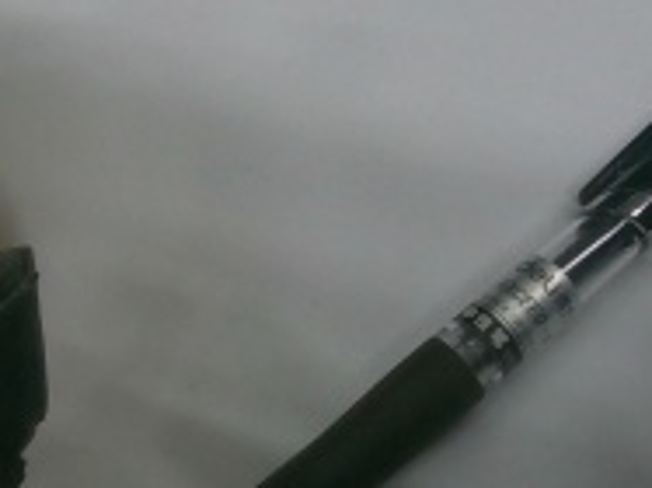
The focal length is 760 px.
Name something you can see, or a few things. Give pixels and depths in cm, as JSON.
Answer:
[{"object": "black pen", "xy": [517, 301], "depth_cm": 11.4}]

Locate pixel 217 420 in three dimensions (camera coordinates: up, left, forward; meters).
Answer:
(-0.028, 0.017, 0.120)

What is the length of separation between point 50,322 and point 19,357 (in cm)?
5.8

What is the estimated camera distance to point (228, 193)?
13.9 cm

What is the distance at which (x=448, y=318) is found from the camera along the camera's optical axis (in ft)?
0.407

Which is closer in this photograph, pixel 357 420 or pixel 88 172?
pixel 357 420

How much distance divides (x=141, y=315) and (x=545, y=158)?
3.00 inches

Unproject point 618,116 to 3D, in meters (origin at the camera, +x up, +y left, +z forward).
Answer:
(0.023, -0.053, 0.138)

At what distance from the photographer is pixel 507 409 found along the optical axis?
0.116 meters

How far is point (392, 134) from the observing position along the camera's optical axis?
14.1cm

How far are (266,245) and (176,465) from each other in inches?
1.57

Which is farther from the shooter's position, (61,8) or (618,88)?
(61,8)

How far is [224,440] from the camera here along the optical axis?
0.389ft

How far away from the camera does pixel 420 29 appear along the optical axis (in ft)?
0.500

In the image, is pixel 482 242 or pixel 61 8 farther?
pixel 61 8

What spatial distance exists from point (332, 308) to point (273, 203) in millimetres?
23

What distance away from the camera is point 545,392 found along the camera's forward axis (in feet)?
0.384

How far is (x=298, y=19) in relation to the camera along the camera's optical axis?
0.515 ft
